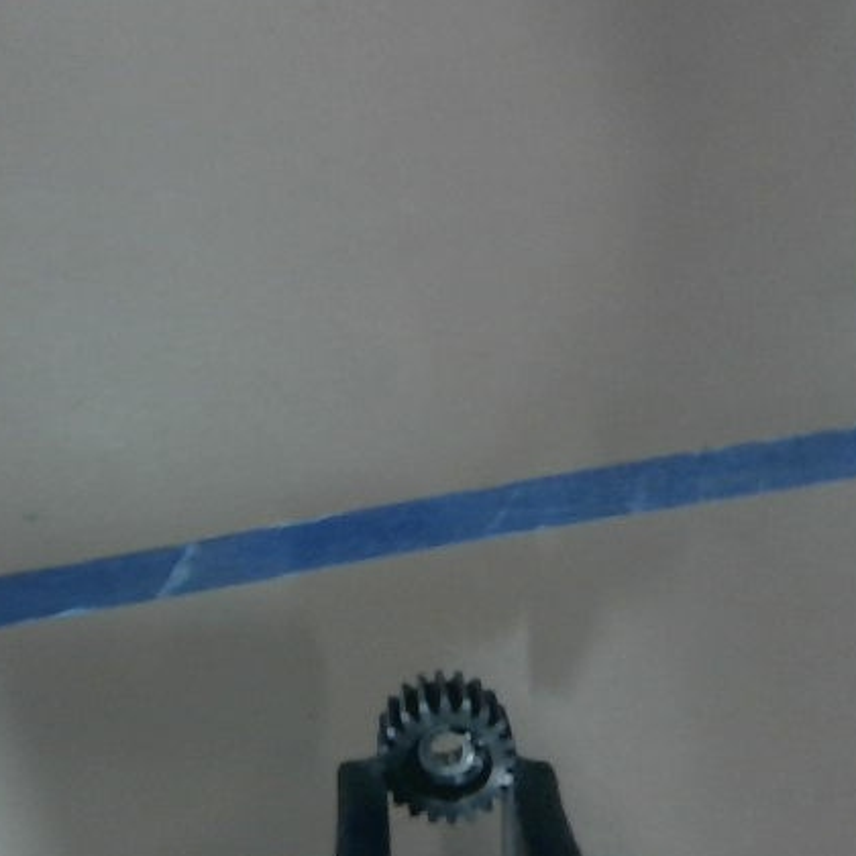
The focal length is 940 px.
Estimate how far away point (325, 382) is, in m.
0.17
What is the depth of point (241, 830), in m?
0.20
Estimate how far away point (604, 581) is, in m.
0.18
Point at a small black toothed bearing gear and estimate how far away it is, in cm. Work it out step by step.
Pixel: (443, 732)
Edge pixels: (429, 679), (463, 816)
Span in the image = sqrt((463 - 429)^2 + (816 - 679)^2) = 141 px
Real span: about 2.3 cm
Depth = focal length * real span / span in the image = 940 * 2.3 / 141 = 15.3 cm
